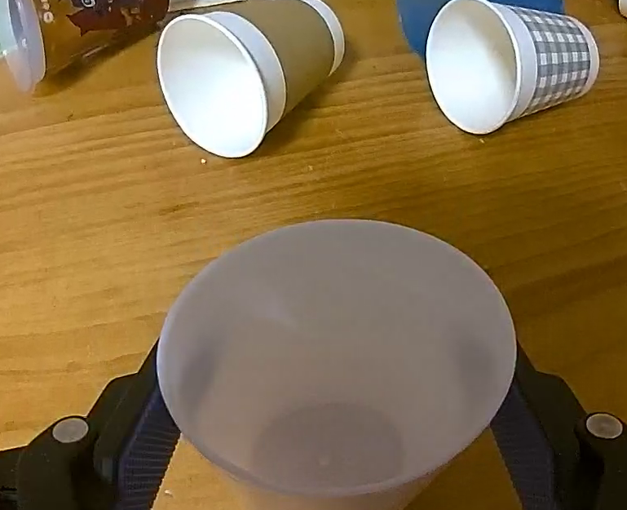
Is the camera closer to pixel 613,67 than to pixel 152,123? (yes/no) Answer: No
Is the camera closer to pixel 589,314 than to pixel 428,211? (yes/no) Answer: Yes
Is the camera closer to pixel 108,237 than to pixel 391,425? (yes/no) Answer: No
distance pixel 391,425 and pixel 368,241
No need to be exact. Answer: 4 centimetres
